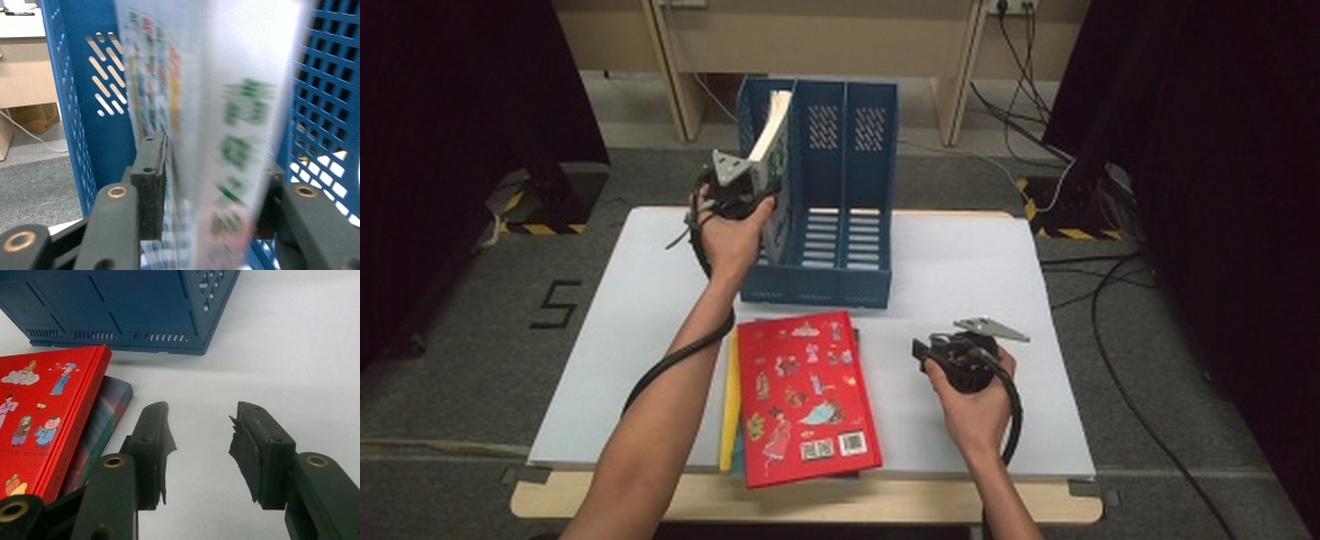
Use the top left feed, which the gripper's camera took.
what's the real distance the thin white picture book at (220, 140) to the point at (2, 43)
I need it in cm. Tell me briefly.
137.9 centimeters or so.
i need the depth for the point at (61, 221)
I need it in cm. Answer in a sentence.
The depth is 107.3 centimeters.
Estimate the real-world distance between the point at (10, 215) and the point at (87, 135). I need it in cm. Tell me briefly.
About 111.7 centimeters, straight-line.
